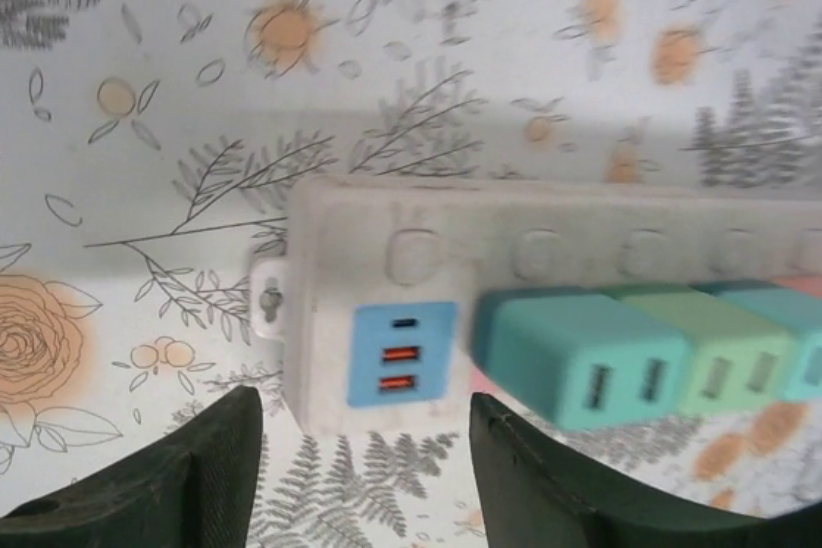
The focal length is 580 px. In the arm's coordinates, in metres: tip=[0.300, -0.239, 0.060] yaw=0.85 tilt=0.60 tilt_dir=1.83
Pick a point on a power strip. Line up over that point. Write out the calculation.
Power strip: at (375, 243)
Spot straight below the gripper: (335, 363)
Offset right in the image ~ 0.012 m
Offset up in the image ~ 0.035 m
Image right, in the arm's axes = (cos(yaw), sin(yaw)) = (cos(0.85), sin(0.85)) = (0.660, 0.751)
Image up, in the arm's axes = (-sin(yaw), cos(yaw)) = (-0.751, 0.660)
Move = offset right * image right + offset up * image up = 0.012 * (0.660, 0.751) + 0.035 * (-0.751, 0.660) = (-0.018, 0.032) m
New position = tip + move = (0.300, -0.239) + (-0.018, 0.032) = (0.282, -0.207) m
Distance to move = sqrt((-0.018)**2 + 0.032**2) = 0.037 m
Lined up before moving (within 0.02 m)? 0.037 >= 0.02, so no
